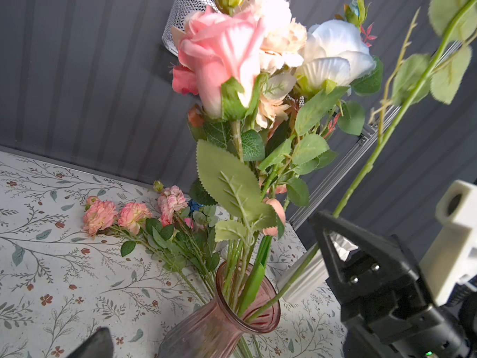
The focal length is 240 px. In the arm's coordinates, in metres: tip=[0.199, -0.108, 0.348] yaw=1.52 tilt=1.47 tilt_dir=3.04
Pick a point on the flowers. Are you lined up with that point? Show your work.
Flowers: pixel (220, 53)
Where the gripper would land, going straight down: below the image
Gap right in the image ≈ -0.047 m
Gap up in the image ≈ 0.109 m
Image right, in the arm's axes = (cos(yaw), sin(yaw)) = (cos(1.52), sin(1.52)) = (0.051, 0.999)
Image up, in the arm's axes = (-sin(yaw), cos(yaw)) = (-0.999, 0.051)
Move = gap right · image right + gap up · image up = -0.047 · (0.051, 0.999) + 0.109 · (-0.999, 0.051) = (-0.111, -0.041) m
Target = tip + move = (0.199, -0.108) + (-0.111, -0.041) = (0.088, -0.149) m
Distance to move = √((-0.111)² + (-0.041)²) = 0.118 m
Lined up (within 0.02 m)? 0.118 ≥ 0.02, so no
